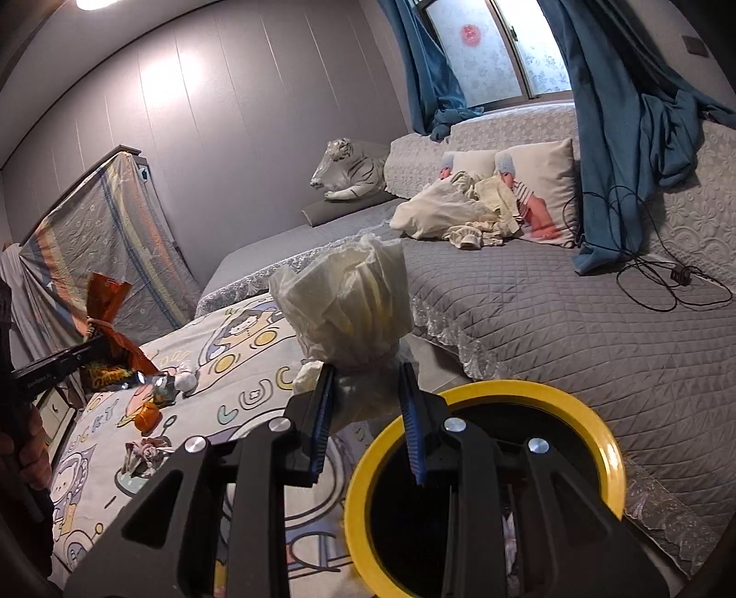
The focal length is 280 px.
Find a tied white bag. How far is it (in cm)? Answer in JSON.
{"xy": [346, 306], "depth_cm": 9.9}
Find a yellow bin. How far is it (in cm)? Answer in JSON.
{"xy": [517, 410], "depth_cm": 27.1}
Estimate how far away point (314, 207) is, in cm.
208.5
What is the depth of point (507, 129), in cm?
100.1
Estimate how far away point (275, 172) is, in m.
2.06
